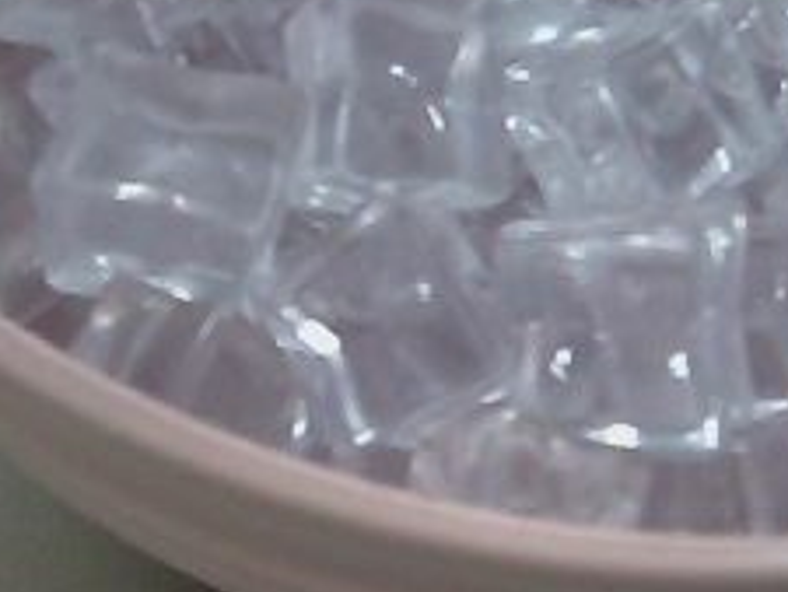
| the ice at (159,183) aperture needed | 2.7 cm |
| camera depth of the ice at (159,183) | 17.5 cm |
